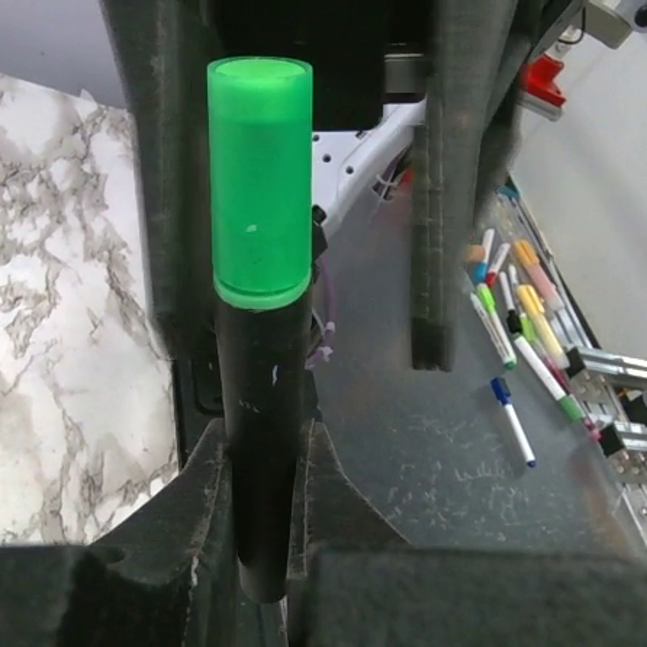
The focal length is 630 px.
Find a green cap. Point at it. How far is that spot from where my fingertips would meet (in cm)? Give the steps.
Where the fingertips would meet: pixel (271, 435), depth ≈ 14.9 cm
Green cap: pixel (258, 87), depth ≈ 7.8 cm
Forward = object depth − fingertip depth = 7.8 − 14.9 = -7.1 cm
Right of the fingertips ≈ 0.2 cm
Down from the fingertips ≈ -5.2 cm
Distance = √(forward² + right² + down²) = √((-7.1)² + 0.2² + (-5.2)²) = 8.8 cm
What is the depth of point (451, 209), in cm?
10.4
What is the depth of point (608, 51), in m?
2.606
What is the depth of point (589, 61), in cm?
267.6
